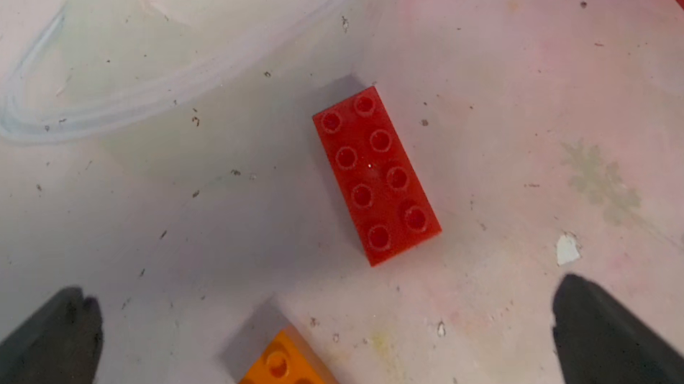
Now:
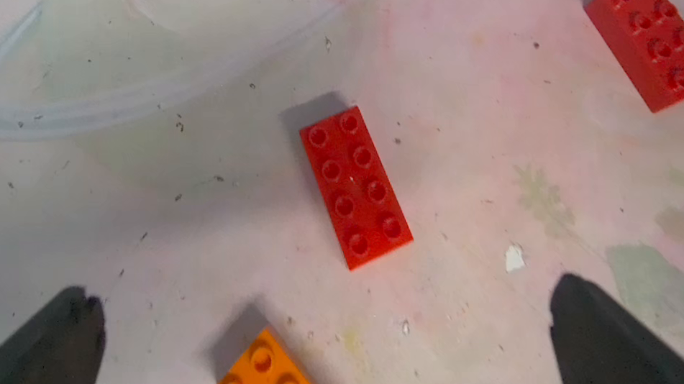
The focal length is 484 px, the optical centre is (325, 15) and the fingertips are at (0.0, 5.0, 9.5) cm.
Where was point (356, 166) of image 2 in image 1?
[373, 151]
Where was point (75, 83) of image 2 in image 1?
[96, 84]
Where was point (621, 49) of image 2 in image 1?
out of view
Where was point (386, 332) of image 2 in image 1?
[419, 334]
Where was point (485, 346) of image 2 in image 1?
[536, 351]
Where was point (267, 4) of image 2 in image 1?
out of view
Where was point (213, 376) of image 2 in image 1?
[232, 380]
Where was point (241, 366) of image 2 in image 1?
[256, 370]
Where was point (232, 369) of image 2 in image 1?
[247, 374]
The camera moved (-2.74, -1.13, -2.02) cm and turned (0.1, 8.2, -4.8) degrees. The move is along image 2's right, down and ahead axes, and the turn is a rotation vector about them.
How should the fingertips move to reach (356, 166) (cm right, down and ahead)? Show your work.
In image 1: (373, 151)
Lens distortion: small
With the camera's turn undone = (373, 151) rotated by (-0.1, -8.2, 4.8) degrees = (292, 152)
Disparity in x = 292 − 356 = -64 px
Pixels from centre = 292 − 325 = -33 px
Depth = (focal length × move right − pixels from centre × move ahead) ÷ disparity = (484 × (-2.74) − (-33) × (-2.02)) ÷ (-64) = (-1326.16 − 66.66) ÷ (-64) = -1392.82 ÷ (-64) = 21.8 cm
Right of the camera ≈ 1.4 cm
Down from the camera ≈ 6.4 cm
Offset = (right, down, depth) − fingertips = (1.4, 6.4, 21.8) − (0.0, 5.0, 9.5) = (1.4, 1.4, 12.3) cm
Between the fingers? no
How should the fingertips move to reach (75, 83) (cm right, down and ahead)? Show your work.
In image 1: (96, 84)
Lens distortion: small
With the camera's turn undone = (96, 84) rotated by (-0.1, -8.2, 4.8) degrees = (-1, 67)
Disparity in x = -1 − 75 = -76 px
Pixels from centre = -1 − 325 = -326 px
Depth = (focal length × move right − pixels from centre × move ahead) ÷ disparity = (484 × (-2.74) − (-326) × (-2.02)) ÷ (-76) = (-1326.16 − 658.52) ÷ (-76) = -1984.68 ÷ (-76) = 26.1 cm
Right of the camera ≈ -13.4 cm
Down from the camera ≈ 3.4 cm
Offset = (right, down, depth) − fingertips = (-13.4, 3.4, 26.1) − (0.0, 5.0, 9.5) = (-13.4, -1.6, 16.6) cm
Between the fingers? no
